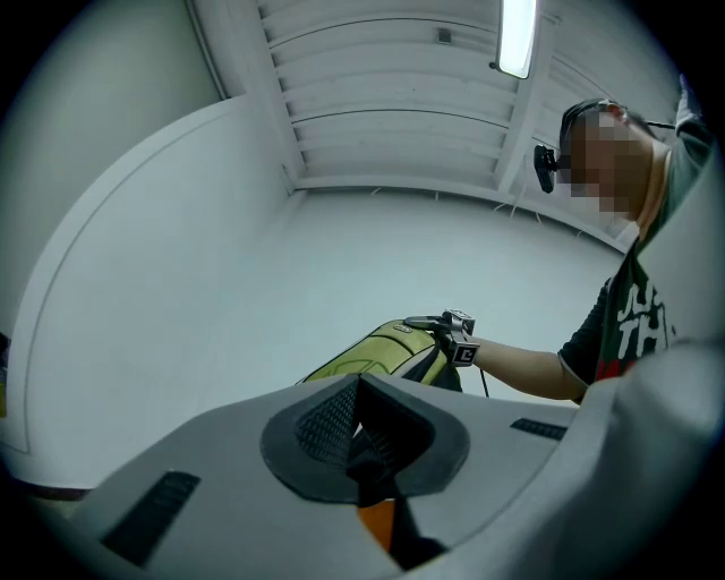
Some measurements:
range offset the spot at (389, 205) behind the spot at (408, 256): 25.5 cm
sensor-to-spot at (228, 369) distance: 79.6 cm
the spot at (245, 280) depth value: 108.4 cm
larger camera distance the spot at (254, 286) or the spot at (300, 354): the spot at (254, 286)
viewer distance to the spot at (495, 360): 33.6 cm
dist the spot at (245, 280) to the spot at (389, 205): 126.1 cm
